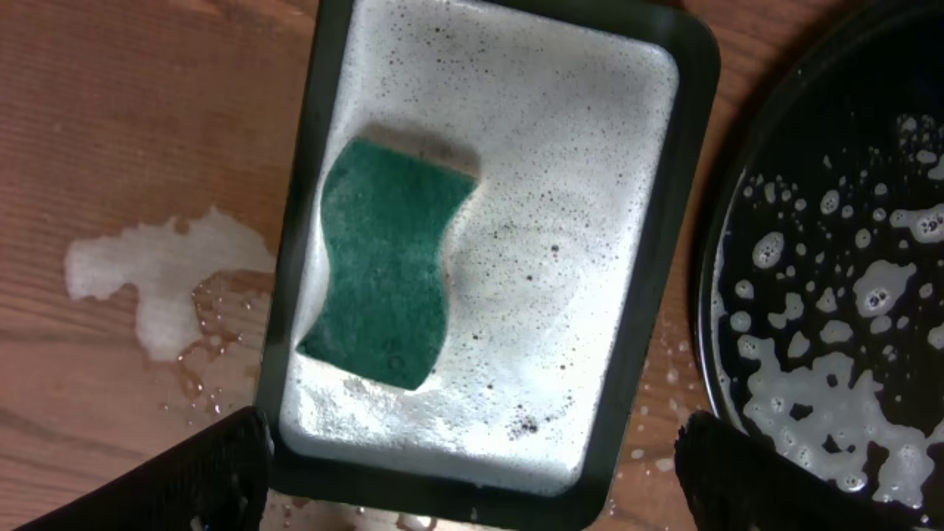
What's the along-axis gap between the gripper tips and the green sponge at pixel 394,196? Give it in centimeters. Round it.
15 cm.
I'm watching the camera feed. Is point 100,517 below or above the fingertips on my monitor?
Below.
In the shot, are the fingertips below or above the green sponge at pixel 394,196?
Below.
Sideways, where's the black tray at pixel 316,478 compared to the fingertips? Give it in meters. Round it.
0.08 m left.
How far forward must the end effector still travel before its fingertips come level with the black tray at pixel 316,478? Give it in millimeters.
107 mm.
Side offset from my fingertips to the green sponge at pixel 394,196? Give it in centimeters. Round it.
4 cm left.
